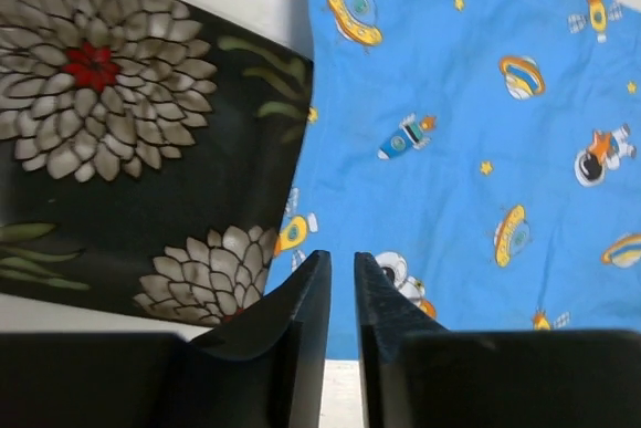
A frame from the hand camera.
fingertip approach offset of the placemat at (497, 139): 21 cm
